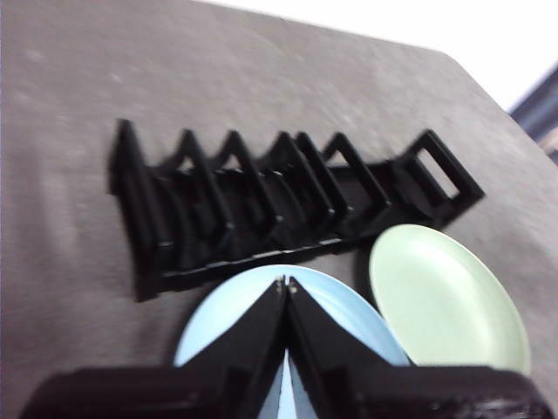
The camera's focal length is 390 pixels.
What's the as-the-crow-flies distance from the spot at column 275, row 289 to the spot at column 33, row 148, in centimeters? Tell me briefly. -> Roughly 34.2 centimetres in a straight line.
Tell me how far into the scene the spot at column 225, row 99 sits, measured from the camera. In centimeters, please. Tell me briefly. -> Close to 51.3 centimetres.
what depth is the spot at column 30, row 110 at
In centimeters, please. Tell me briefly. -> It's roughly 38.7 centimetres from the lens.
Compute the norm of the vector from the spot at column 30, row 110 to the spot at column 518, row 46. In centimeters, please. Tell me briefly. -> About 131.8 centimetres apart.
